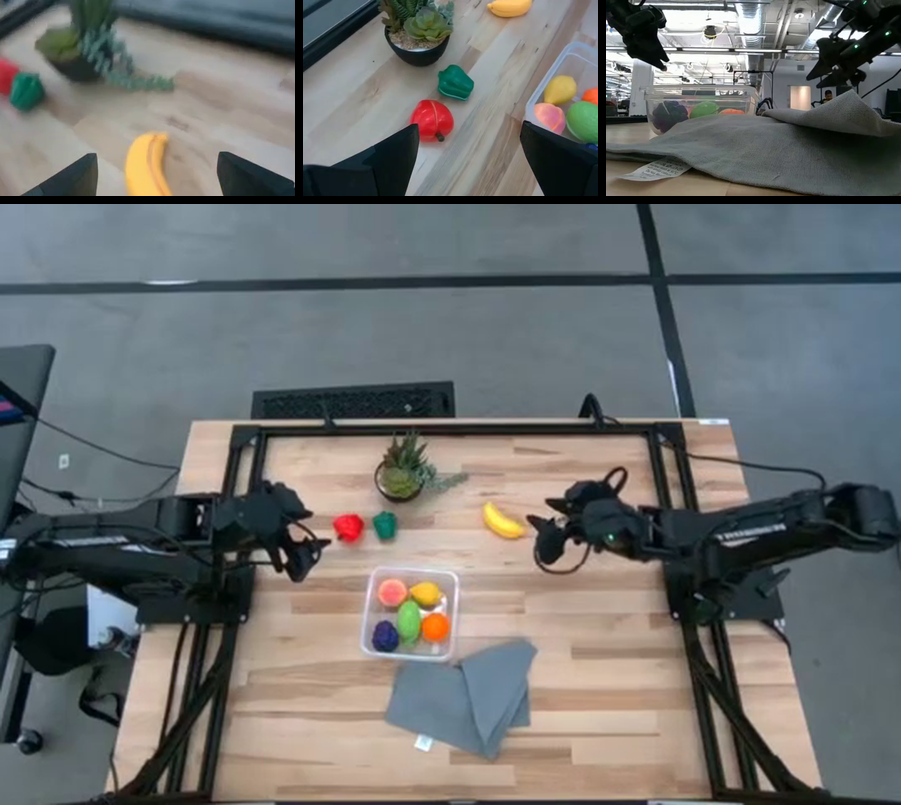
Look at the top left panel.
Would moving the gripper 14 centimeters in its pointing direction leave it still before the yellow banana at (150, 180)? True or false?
false
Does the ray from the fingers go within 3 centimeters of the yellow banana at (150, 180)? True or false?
false
